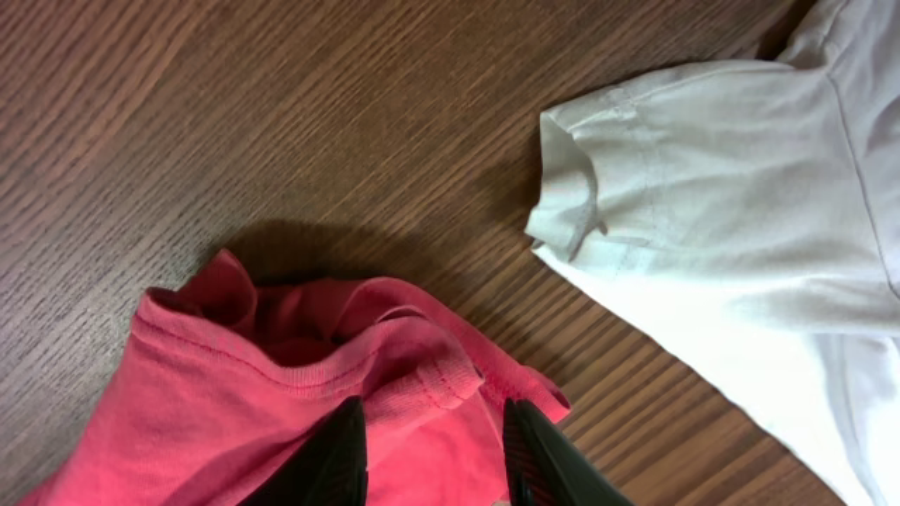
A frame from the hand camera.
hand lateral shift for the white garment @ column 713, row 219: right: 8 centimeters
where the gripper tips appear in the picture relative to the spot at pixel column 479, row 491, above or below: above
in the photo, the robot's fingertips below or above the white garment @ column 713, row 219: below
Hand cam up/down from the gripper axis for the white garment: up
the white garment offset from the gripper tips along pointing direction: 6 centimeters
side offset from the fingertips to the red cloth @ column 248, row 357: left: 6 centimeters
